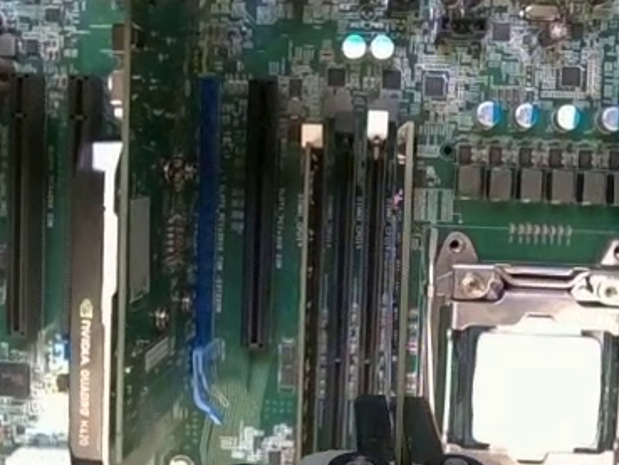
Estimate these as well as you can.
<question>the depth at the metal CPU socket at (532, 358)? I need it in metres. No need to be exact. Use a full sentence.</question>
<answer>The metal CPU socket at (532, 358) has a depth from the camera of 0.22 metres.</answer>
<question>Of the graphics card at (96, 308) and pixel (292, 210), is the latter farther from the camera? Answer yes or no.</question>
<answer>Yes.</answer>
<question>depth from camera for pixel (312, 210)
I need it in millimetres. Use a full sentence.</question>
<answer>In this image, the depth of pixel (312, 210) is roughly 220 millimetres.</answer>
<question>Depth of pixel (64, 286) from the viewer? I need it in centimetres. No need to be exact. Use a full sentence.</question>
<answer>The estimated depth of pixel (64, 286) from the camera is 24 centimetres.</answer>
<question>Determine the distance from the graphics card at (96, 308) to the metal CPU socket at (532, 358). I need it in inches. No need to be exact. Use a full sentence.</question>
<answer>The direct distance between the graphics card at (96, 308) and the metal CPU socket at (532, 358) works out to 6 inches.</answer>
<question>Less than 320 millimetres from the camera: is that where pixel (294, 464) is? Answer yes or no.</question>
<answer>Yes.</answer>
